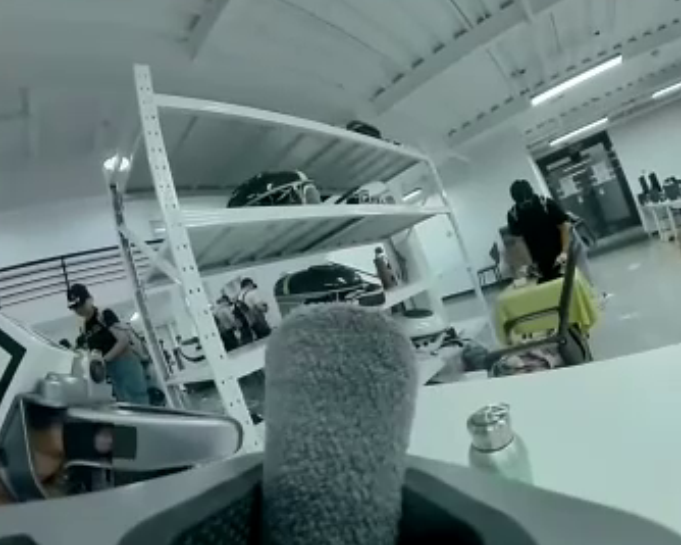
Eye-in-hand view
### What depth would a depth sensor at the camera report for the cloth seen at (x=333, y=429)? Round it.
~7 cm.

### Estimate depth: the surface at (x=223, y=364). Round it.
~72 cm.

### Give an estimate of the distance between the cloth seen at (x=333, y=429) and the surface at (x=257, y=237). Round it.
~124 cm.

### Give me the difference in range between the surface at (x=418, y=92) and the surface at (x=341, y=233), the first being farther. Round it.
~141 cm.

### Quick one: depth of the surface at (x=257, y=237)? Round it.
~125 cm.

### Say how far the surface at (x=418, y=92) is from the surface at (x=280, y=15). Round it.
~197 cm.

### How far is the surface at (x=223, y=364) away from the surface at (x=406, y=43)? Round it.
~283 cm.

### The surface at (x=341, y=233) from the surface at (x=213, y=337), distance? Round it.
~115 cm.

